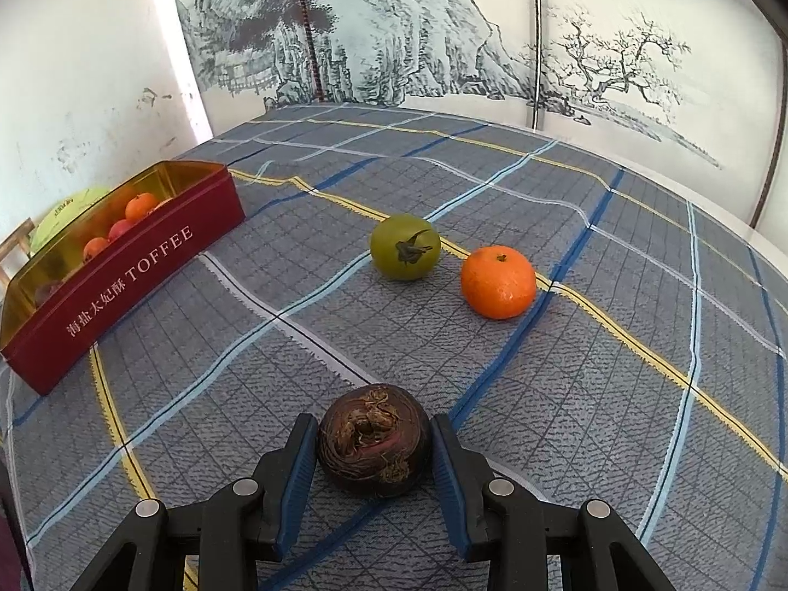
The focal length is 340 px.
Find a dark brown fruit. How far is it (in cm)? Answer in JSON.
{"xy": [374, 440], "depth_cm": 10.6}
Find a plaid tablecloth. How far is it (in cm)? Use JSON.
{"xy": [616, 402], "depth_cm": 12.2}
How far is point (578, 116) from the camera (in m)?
0.43
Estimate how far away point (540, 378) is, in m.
0.14
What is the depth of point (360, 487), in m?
0.10
